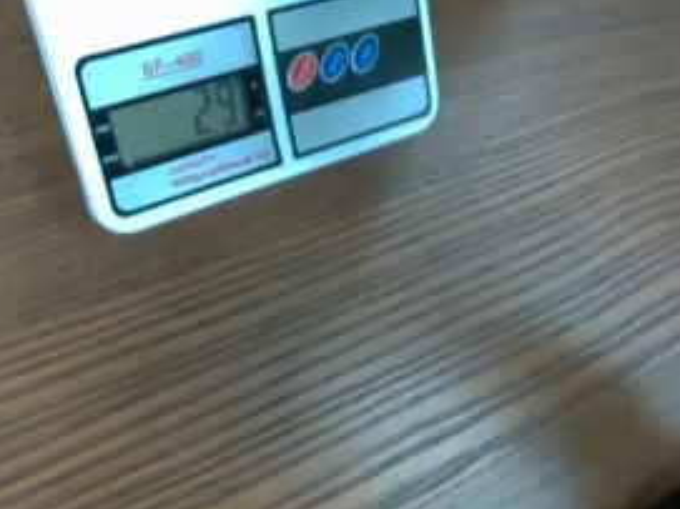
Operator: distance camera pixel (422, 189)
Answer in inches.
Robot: 14.2 inches
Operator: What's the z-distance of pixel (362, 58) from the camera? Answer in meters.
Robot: 0.317 meters
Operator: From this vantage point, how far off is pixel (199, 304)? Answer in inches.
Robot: 12.3 inches
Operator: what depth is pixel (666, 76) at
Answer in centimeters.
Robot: 43.5 centimeters
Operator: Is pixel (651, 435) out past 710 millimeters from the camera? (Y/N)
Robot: N
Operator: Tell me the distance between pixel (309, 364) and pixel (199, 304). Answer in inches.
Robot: 2.3 inches
